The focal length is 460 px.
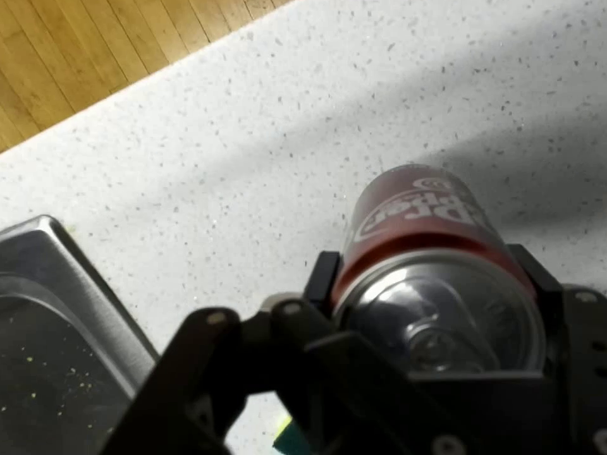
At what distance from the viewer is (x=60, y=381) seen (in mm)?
363

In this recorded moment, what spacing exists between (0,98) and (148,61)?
426 mm

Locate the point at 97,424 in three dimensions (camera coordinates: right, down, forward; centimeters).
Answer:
(-16.4, 15.8, 38.2)

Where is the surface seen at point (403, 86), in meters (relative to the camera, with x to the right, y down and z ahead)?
(0.051, -0.072, 0.234)

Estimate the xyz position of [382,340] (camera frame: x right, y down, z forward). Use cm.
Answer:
(2.1, 3.0, 12.1)

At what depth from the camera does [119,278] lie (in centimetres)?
31.3

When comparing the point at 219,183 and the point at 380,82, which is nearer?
the point at 380,82

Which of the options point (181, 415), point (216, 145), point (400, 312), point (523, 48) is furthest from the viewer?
point (216, 145)

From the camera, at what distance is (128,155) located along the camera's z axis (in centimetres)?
27.6

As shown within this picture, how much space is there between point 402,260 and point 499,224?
159 millimetres

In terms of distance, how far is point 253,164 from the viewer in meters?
0.265

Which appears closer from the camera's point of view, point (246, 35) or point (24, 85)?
point (246, 35)

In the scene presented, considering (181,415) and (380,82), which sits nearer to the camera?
(181,415)

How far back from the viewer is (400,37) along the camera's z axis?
225mm

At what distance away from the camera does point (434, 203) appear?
0.469 feet

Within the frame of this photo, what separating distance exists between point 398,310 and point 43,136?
0.252 m

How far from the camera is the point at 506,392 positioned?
9.0 centimetres

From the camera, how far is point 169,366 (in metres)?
0.101

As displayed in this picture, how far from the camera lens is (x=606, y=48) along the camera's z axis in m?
0.211

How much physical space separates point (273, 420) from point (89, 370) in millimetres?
139

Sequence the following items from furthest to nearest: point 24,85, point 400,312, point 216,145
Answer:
point 24,85, point 216,145, point 400,312

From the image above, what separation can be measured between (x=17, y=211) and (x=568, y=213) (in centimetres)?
33.1

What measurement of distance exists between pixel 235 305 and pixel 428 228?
0.667 ft
